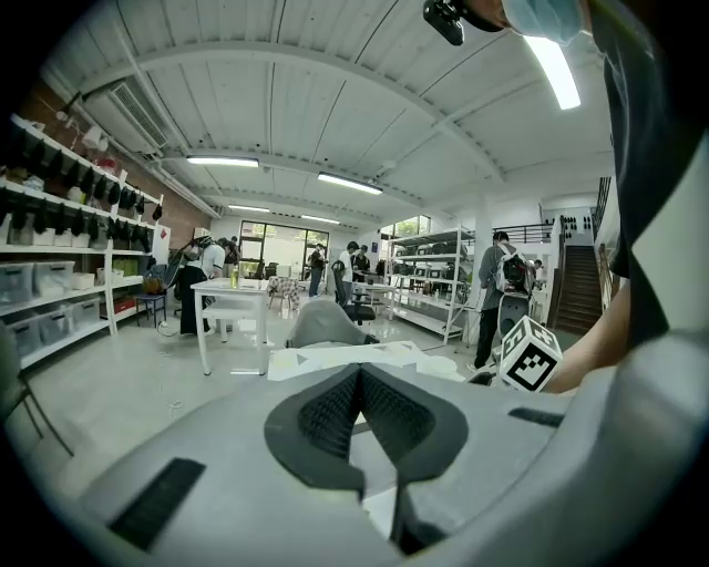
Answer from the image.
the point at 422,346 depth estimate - 237.0cm
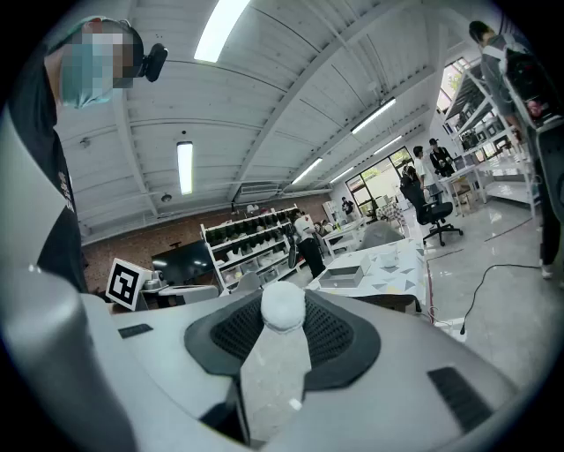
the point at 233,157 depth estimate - 249.7cm
